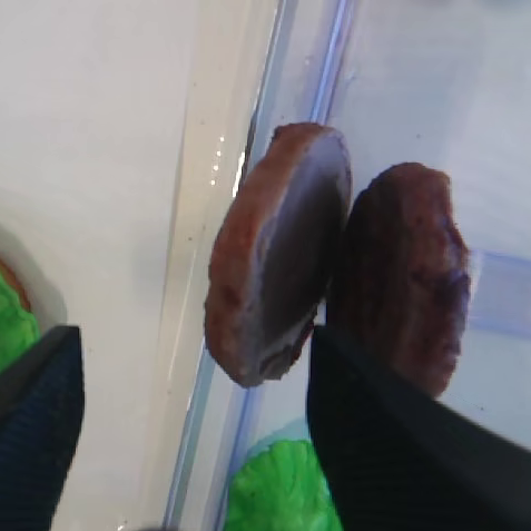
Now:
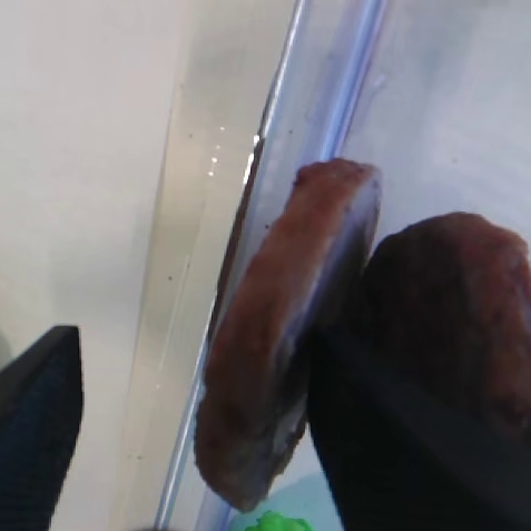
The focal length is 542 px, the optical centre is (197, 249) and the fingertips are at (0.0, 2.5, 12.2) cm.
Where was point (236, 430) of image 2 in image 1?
[231, 305]
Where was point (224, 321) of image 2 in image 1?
[221, 229]
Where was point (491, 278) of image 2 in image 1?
[416, 198]
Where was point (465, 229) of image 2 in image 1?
[405, 171]
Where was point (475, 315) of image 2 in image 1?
[405, 224]
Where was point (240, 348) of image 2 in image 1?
[231, 245]
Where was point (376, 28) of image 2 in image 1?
[346, 33]
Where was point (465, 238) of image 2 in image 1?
[403, 176]
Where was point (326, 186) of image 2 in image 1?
[292, 136]
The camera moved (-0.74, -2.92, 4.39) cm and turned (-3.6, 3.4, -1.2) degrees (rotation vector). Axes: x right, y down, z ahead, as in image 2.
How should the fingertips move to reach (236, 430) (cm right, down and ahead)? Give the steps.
In image 1: (231, 305)
Lens distortion: small
With the camera's turn undone = (231, 305) rotated by (3.6, -3.4, 1.2) degrees = (198, 271)
Disparity in y = 271 - 430 = -159 px
Pixels from centre = 271 - 249 = 22 px
Depth = (focal length * move down - pixels from centre * move ahead) / disparity = (542 * (-2.92) - 22 * 4.39) / (-159) = (-1582.64 - 96.58) / (-159) = -1679.22 / (-159) = 10.6 cm
Right of the camera = (x - centre x) * depth / focal length = (236 - 197) * 10.6 / 542 = 0.8 cm
Down from the camera = (y - centre y) * depth / focal length = (430 - 249) * 10.6 / 542 = 3.5 cm
Offset = (right, down, depth) - fingertips = (0.8, 3.5, 10.6) - (0.0, 2.5, 12.2) = (0.8, 1.0, -1.6) cm
Is that point where the fingertips would close? yes
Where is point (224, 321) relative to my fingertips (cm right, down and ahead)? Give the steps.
In image 1: (221, 229)
Lens distortion: small
With the camera's turn undone = (221, 229) rotated by (3.6, -3.4, 1.2) degrees = (190, 195)
Disparity in y = 195 - 321 = -126 px
Pixels from centre = 195 - 249 = -54 px
Depth = (focal length * move down - pixels from centre * move ahead) / disparity = (542 * (-2.92) - (-54) * 4.39) / (-126) = (-1582.64 - (-237.06)) / (-126) = -1345.58 / (-126) = 10.7 cm
Right of the camera = (x - centre x) * depth / focal length = (224 - 197) * 10.7 / 542 = 0.5 cm
Down from the camera = (y - centre y) * depth / focal length = (321 - 249) * 10.7 / 542 = 1.4 cm
Offset = (right, down, depth) - fingertips = (0.5, 1.4, 10.7) - (0.0, 2.5, 12.2) = (0.5, -1.1, -1.5) cm
Is that point where the fingertips would close? maybe
